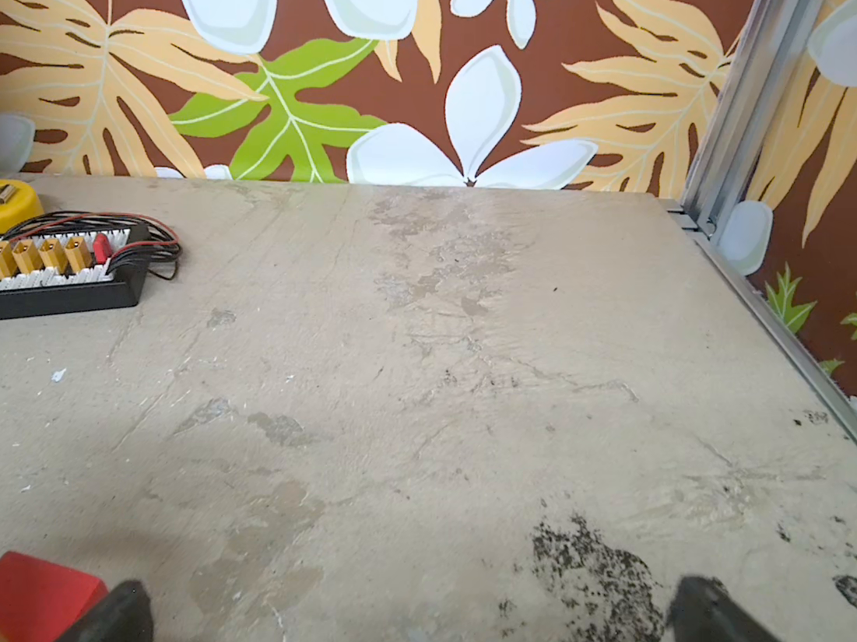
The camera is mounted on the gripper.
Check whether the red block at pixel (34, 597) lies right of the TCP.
no

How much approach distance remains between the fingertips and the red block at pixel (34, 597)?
30 mm

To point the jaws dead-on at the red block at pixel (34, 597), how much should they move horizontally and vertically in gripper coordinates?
left 96 mm, then down 36 mm

